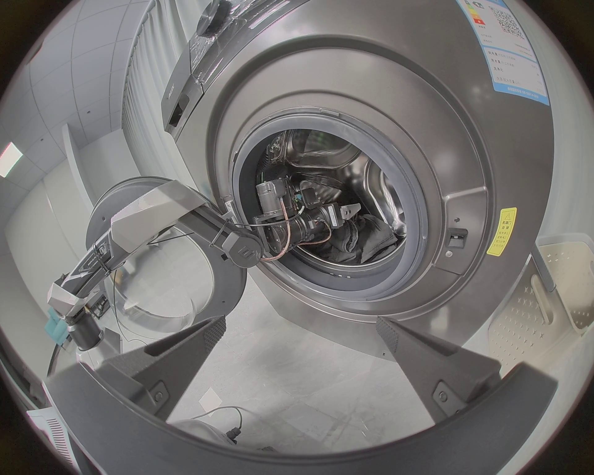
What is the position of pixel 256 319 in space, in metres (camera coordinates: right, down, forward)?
(-0.190, 0.381, 0.681)

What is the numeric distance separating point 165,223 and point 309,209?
0.729 ft

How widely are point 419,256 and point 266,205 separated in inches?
8.92

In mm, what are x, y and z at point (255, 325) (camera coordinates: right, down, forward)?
(-187, 395, 653)

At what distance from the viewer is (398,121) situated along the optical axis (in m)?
0.101

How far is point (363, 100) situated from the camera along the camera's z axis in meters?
0.106

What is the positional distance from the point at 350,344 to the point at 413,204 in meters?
0.473

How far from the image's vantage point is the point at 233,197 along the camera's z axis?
0.954 ft

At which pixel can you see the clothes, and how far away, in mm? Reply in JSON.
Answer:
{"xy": [364, 239], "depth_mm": 355}

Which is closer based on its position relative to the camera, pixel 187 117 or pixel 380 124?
pixel 380 124

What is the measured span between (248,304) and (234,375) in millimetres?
358

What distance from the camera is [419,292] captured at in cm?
18.6

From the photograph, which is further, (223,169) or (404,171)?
(223,169)

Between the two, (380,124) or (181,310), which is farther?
(181,310)

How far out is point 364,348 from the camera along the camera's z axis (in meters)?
0.390

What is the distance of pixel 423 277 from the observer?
171 millimetres

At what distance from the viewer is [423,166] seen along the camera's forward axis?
0.111 meters

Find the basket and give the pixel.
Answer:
(570, 277)

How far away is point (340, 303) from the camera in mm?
318
